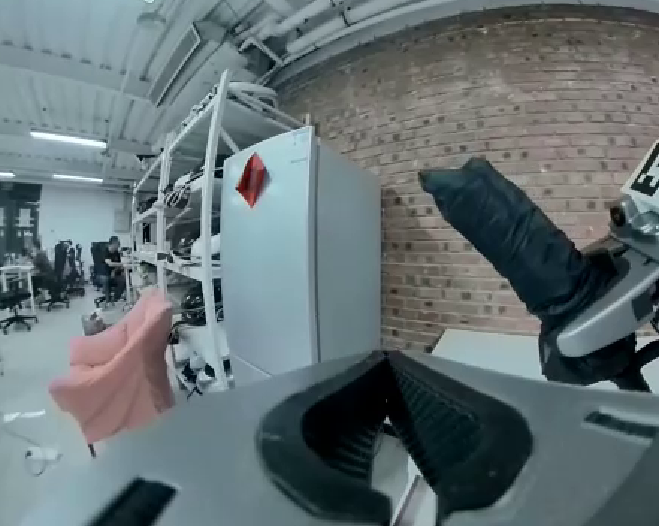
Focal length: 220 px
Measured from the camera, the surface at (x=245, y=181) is 785 millimeters away.
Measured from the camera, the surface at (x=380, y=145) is 1128 millimeters away.
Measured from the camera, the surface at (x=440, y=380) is 74 millimeters away.
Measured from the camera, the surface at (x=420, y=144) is 986 millimeters away.
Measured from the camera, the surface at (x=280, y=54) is 1354 millimeters away.
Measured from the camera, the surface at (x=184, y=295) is 1750 millimeters away.
